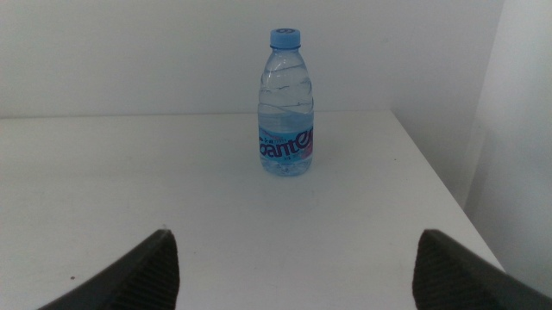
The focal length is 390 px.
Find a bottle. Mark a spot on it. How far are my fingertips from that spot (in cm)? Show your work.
Where the fingertips would meet: at (297, 258), depth ≈ 11.9 cm
Bottle: at (286, 103), depth ≈ 41.8 cm
Forward = object depth - fingertip depth = 41.8 - 11.9 = 29.9 cm
Right of the fingertips ≈ 0.5 cm
Down from the fingertips ≈ -8.6 cm
Distance = √(forward² + right² + down²) = √(29.9² + 0.5² + (-8.6)²) = 31.1 cm
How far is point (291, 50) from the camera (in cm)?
40.4
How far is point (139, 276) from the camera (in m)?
0.090
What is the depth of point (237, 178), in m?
0.463
